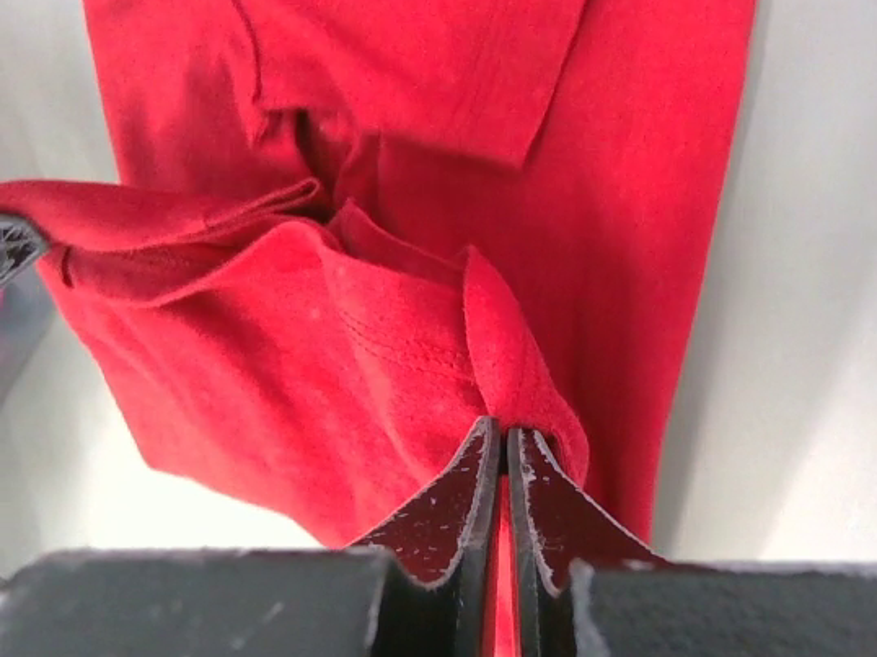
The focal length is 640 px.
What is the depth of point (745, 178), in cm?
18.4
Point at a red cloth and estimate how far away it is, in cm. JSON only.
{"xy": [421, 175], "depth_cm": 20.8}
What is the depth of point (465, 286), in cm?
17.5
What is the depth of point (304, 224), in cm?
18.6
